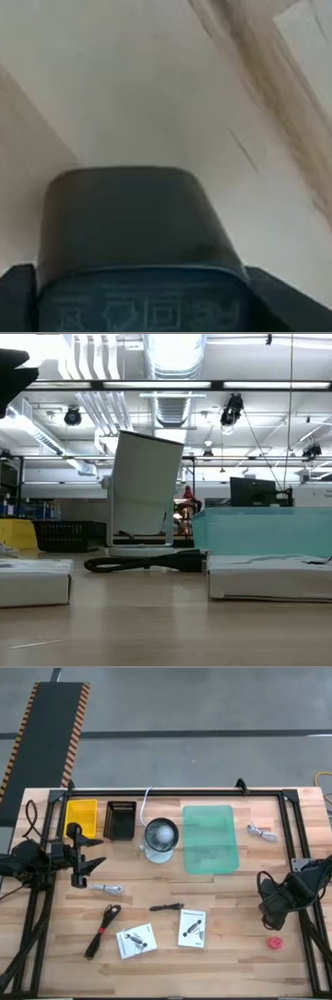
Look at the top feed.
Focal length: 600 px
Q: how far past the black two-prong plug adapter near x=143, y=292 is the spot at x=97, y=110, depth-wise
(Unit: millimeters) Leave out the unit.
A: 26
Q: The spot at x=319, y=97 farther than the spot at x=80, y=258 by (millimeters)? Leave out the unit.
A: 29
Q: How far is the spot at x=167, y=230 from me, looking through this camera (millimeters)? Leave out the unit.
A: 94
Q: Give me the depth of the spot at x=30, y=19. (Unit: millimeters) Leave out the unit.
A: 103
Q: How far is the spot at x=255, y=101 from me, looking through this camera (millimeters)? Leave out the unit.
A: 113
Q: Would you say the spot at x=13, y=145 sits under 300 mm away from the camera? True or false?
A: true
